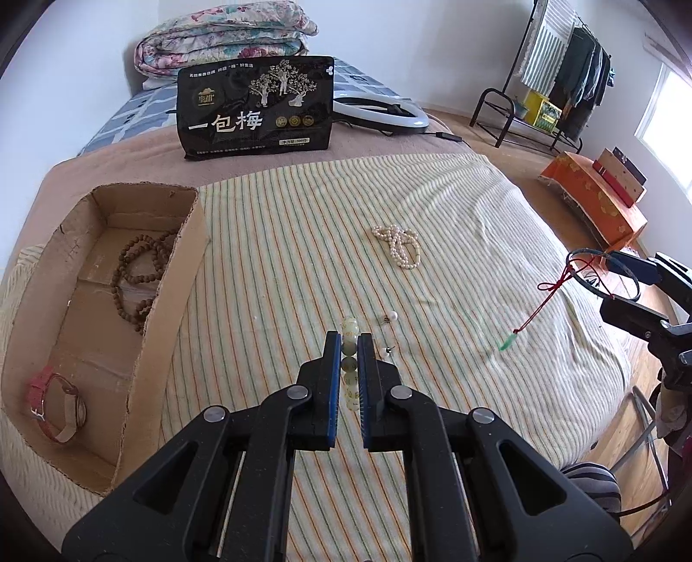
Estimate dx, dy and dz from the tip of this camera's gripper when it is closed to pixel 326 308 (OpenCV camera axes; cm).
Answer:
(-1.7, -0.4, 9.6)

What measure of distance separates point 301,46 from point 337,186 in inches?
37.50

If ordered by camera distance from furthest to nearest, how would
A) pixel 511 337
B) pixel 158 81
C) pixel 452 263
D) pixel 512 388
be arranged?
pixel 158 81, pixel 452 263, pixel 511 337, pixel 512 388

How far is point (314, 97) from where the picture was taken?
0.33 metres

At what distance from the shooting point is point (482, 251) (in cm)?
30.7

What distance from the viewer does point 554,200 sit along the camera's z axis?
123.5cm

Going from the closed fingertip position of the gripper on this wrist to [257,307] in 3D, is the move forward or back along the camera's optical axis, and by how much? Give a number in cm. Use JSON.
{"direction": "forward", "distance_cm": 8.5}

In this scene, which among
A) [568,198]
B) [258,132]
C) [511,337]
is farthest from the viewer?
[568,198]

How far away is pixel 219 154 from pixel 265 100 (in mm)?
107

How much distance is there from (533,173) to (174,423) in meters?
2.03

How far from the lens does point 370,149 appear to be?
1.359 feet

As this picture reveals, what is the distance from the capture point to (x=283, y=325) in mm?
211

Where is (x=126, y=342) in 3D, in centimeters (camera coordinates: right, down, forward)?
(-18.9, 5.9, 16.4)

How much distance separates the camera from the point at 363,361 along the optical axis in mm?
97

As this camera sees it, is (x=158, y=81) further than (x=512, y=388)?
Yes

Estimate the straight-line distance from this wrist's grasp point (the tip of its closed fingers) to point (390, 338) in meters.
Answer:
0.10

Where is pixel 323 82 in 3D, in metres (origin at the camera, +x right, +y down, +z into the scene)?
(-0.035, -0.280, 0.318)

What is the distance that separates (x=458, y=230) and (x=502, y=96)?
1.77 meters

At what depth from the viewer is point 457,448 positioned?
0.06 m

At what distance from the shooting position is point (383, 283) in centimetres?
25.2

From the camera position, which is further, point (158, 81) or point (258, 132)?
point (158, 81)

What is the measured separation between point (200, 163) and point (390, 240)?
298mm

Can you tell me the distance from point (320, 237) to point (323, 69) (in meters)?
0.26

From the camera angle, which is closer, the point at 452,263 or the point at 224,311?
the point at 224,311

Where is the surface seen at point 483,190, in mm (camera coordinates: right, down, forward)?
(228, -138, 390)

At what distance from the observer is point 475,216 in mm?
343

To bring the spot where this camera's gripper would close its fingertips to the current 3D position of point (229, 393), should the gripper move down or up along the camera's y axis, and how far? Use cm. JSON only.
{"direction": "down", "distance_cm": 5.4}
